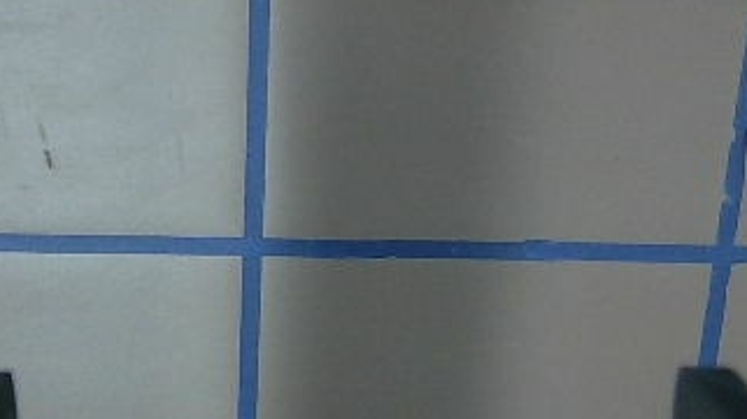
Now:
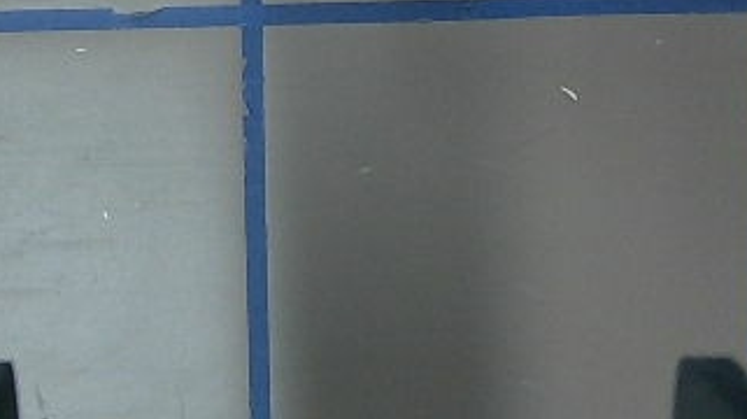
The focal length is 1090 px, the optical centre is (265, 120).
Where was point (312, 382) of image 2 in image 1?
[308, 128]
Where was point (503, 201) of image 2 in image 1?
out of view
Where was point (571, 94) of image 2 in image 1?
out of view
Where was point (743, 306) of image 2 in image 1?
[733, 75]
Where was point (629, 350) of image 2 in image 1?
[617, 112]
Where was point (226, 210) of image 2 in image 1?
out of view
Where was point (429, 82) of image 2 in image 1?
out of view
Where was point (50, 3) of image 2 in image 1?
out of view
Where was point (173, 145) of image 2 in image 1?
out of view
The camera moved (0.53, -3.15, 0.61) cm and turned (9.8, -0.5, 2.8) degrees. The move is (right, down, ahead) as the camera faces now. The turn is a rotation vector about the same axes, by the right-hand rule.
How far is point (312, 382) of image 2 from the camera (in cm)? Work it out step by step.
Same point in image 1: (308, 128)
Lens distortion: small
Corrected for the turn = (308, 128) rotated by (-9.8, 0.5, -2.8) degrees = (323, 314)
Disparity in y = 314 - 382 = -68 px
Pixels from centre = 314 - 120 = 194 px
Depth = (focal length * move down - pixels from centre * move ahead) / disparity = (1090 * (-3.15) - 194 * 0.61) / (-68) = (-3433.5 - 118.34) / (-68) = -3551.84 / (-68) = 52.2 cm
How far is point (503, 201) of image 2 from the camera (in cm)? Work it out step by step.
Same point in image 1: out of view, so can't triangulate
Depth by eye ≈ 51.2 cm
